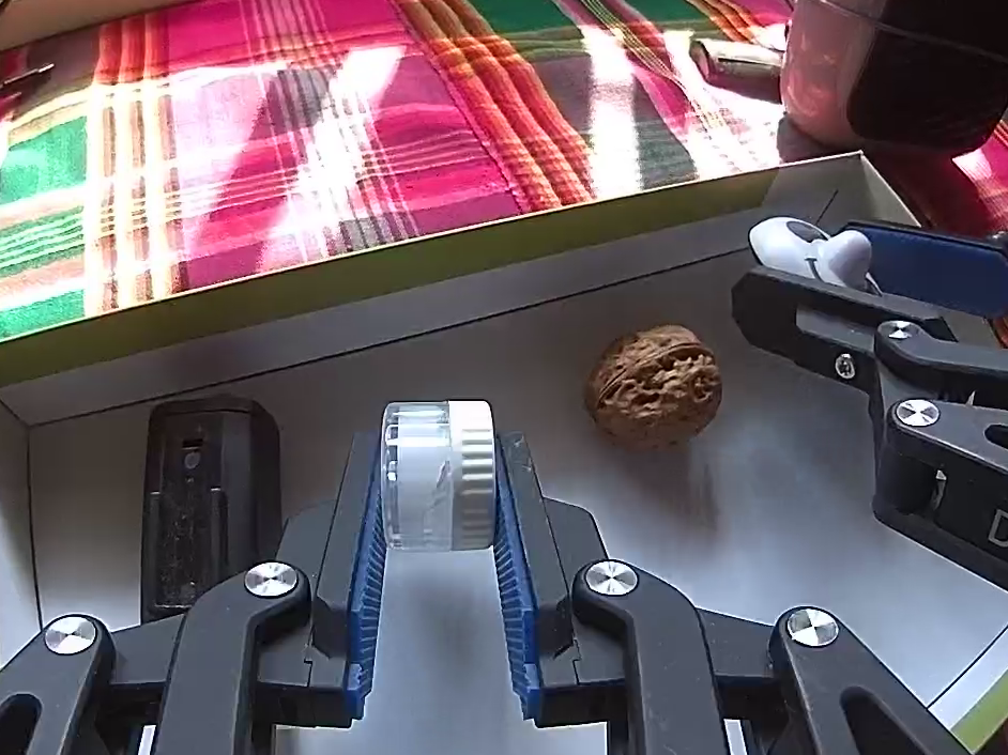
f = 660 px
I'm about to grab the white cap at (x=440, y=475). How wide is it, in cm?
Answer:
Roughly 1.8 centimetres.
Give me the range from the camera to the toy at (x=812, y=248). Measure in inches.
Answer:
That's 5.3 inches.
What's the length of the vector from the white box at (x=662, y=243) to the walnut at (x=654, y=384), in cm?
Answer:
Just about 4.6 centimetres.
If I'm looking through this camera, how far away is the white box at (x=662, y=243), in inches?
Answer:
6.3 inches from the camera.
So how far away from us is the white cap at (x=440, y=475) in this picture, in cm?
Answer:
Around 10.1 centimetres.
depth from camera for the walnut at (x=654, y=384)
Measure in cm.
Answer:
13.0 centimetres, roughly.
